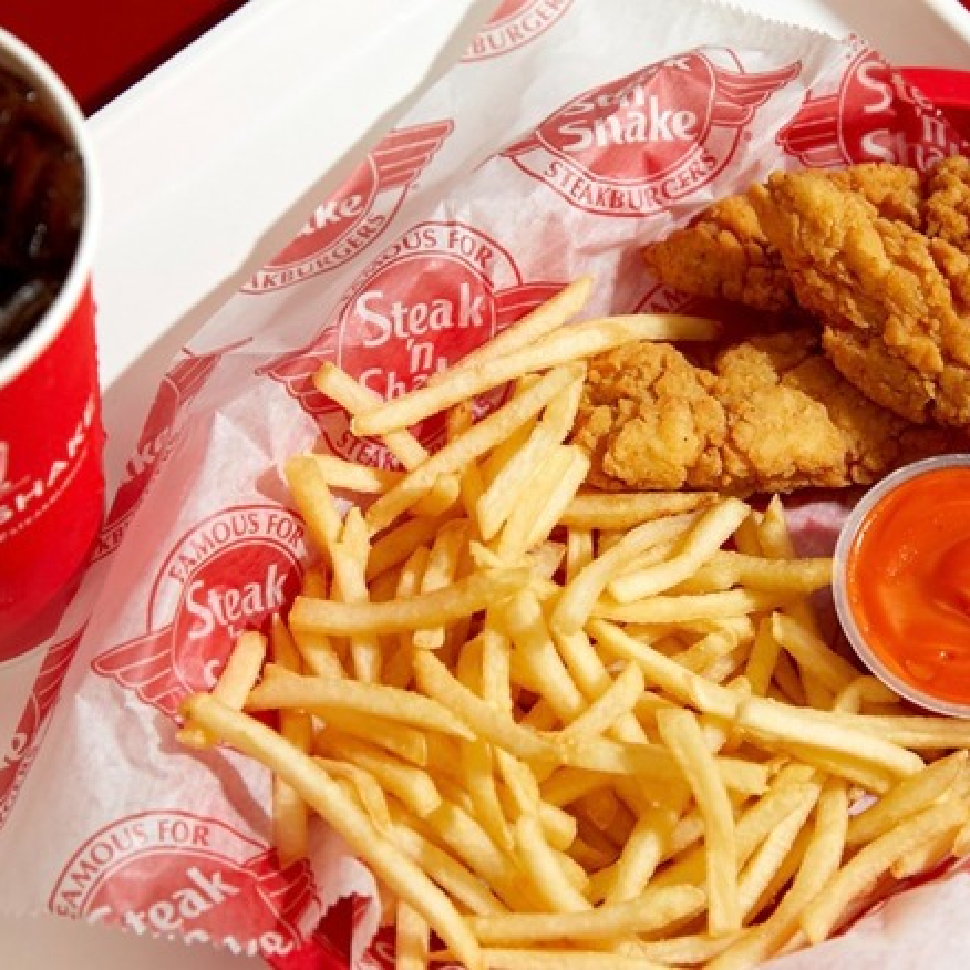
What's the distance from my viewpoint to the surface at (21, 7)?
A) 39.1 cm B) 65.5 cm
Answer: B) 65.5 cm
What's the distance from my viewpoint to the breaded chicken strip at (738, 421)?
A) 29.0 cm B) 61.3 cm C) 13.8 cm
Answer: B) 61.3 cm
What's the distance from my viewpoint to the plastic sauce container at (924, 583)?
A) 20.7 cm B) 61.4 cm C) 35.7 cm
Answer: B) 61.4 cm
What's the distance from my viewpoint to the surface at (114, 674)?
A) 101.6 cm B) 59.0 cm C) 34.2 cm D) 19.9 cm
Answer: B) 59.0 cm
